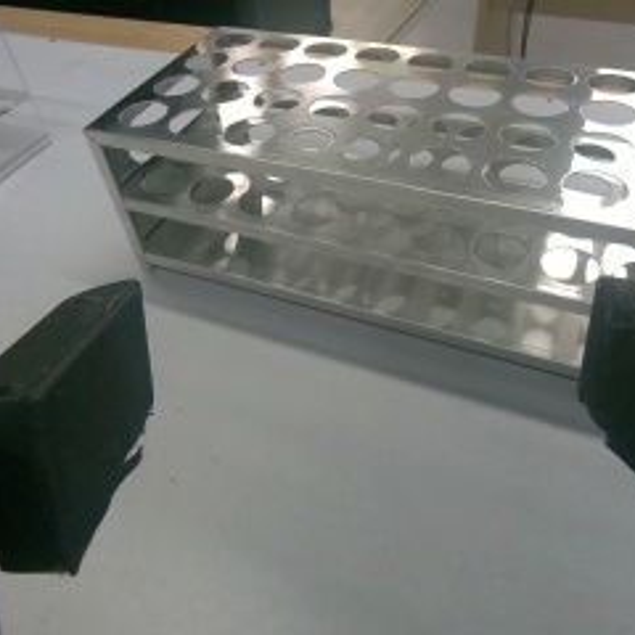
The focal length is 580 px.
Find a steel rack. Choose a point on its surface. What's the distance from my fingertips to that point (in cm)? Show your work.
Where the fingertips would meet: pixel (370, 351), depth ≈ 11.2 cm
Steel rack: pixel (480, 199), depth ≈ 16.9 cm
Ahead = object depth − fingertip depth = 16.9 − 11.2 = 5.7 cm
Right of the fingertips ≈ 3.7 cm
Down from the fingertips ≈ -4.1 cm
Straight-line distance = √(ahead² + right² + down²) = √(5.7² + 3.7² + (-4.1)²) = 7.9 cm
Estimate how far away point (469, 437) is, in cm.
20.0
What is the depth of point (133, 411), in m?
0.09
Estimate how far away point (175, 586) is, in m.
0.17
